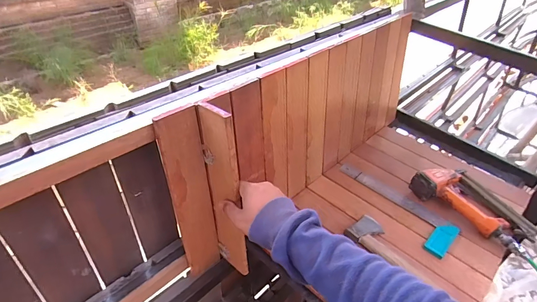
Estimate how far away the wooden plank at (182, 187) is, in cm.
56.2
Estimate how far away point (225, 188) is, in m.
0.552
